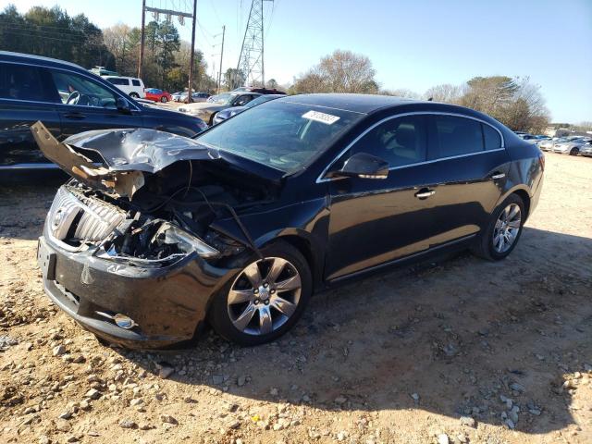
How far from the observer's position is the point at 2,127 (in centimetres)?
552

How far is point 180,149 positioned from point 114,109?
4379 millimetres

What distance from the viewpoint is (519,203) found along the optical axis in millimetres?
5238

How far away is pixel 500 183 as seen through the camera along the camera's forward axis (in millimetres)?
4785

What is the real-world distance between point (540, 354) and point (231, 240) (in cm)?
260

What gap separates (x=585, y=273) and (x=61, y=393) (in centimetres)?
555

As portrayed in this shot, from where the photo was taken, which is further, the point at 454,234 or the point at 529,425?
the point at 454,234

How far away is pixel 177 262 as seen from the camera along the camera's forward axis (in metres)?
2.56

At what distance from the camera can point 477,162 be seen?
450 cm

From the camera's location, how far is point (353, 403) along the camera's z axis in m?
2.72

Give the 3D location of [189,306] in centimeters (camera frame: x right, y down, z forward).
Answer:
(-64, 51, 267)

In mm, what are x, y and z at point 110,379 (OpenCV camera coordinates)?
(-1119, 951, 2678)

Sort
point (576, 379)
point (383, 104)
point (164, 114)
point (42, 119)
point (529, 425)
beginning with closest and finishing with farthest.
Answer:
point (529, 425) → point (576, 379) → point (383, 104) → point (42, 119) → point (164, 114)

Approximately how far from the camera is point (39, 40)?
178 feet

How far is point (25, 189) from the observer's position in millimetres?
6348

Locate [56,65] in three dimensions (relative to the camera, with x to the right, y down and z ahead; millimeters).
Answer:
(-3232, -2119, 6000)

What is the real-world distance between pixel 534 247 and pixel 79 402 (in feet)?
18.6

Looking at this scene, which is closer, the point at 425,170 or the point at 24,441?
the point at 24,441

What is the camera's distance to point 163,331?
264cm

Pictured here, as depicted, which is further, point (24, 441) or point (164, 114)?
point (164, 114)

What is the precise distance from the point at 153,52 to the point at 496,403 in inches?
3156

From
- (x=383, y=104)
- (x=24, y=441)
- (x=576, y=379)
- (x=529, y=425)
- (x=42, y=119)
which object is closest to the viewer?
(x=24, y=441)

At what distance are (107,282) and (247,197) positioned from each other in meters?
1.03
